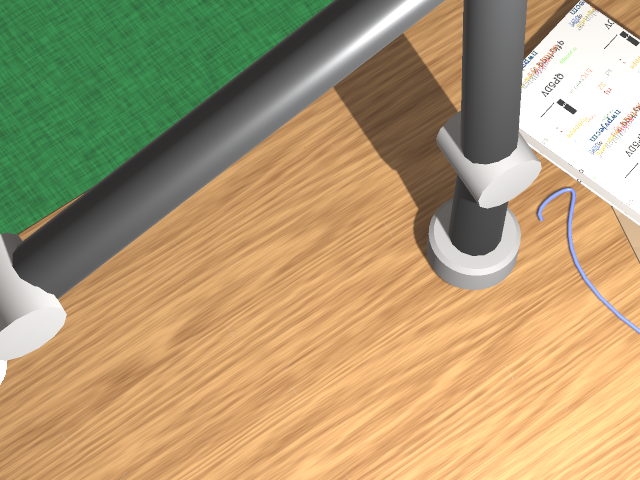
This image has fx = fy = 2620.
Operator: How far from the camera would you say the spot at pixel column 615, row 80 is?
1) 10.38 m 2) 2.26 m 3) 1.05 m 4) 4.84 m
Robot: 2) 2.26 m
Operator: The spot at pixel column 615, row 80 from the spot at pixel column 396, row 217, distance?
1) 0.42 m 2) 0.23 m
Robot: 2) 0.23 m
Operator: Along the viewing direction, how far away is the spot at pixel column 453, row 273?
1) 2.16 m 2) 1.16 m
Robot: 1) 2.16 m
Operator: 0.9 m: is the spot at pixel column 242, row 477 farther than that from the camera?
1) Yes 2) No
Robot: 1) Yes
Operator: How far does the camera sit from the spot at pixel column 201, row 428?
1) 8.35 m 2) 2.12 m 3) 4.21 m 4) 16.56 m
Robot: 2) 2.12 m
